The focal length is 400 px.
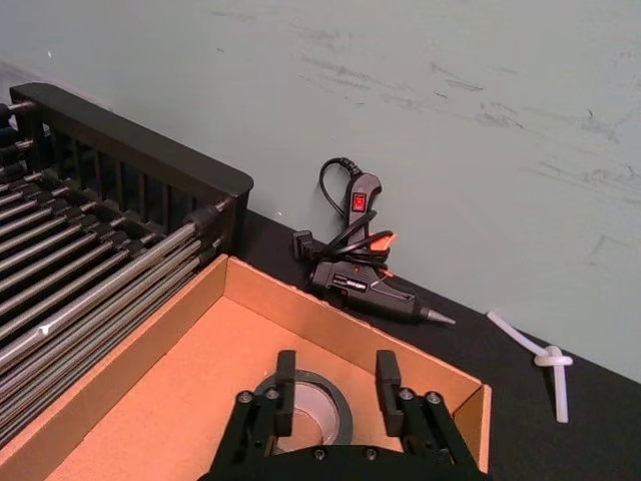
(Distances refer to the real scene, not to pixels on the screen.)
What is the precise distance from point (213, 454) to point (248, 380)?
5.0cm

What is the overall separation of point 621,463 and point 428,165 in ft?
0.822

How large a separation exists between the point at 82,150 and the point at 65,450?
229 mm

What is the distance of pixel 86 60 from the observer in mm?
399

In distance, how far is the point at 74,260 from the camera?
0.293 metres

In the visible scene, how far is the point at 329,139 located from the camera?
0.333 m

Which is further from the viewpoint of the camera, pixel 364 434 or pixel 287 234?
pixel 287 234

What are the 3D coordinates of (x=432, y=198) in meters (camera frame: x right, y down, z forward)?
(0.089, -0.039, 0.323)

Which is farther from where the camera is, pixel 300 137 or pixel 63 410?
pixel 300 137

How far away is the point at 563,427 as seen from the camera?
0.932 feet

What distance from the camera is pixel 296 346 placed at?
0.285 meters

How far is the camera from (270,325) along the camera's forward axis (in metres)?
0.294

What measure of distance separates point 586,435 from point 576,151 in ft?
0.666

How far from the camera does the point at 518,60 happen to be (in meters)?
0.253

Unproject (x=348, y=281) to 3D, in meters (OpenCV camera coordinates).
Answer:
(0.020, 0.028, 0.315)

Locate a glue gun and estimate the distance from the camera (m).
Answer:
[364,269], 0.318 m

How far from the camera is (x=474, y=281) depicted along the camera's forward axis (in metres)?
0.346

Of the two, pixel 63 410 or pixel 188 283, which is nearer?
pixel 63 410
